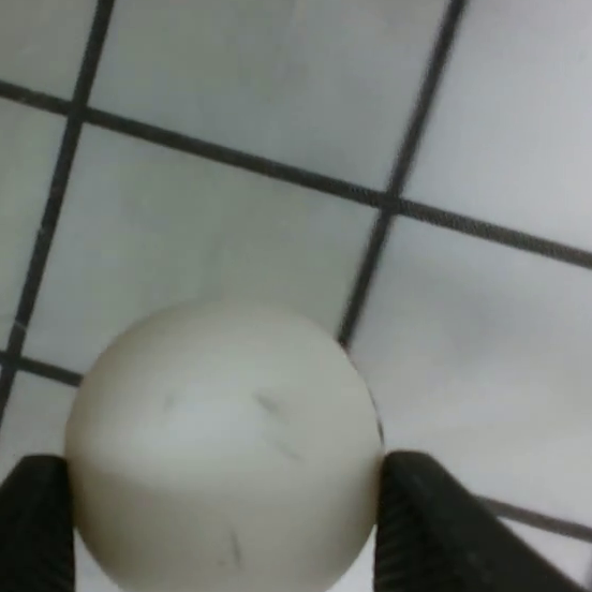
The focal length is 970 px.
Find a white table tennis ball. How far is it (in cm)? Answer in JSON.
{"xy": [224, 449], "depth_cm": 10.6}
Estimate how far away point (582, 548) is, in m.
0.14
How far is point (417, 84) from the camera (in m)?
0.14
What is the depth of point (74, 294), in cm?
14.6
